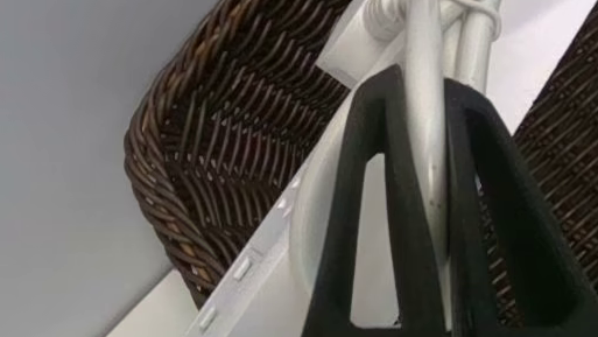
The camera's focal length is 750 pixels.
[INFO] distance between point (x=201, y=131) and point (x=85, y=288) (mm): 125
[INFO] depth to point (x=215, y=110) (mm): 311
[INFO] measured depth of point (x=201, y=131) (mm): 308
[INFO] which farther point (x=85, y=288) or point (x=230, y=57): point (x=85, y=288)
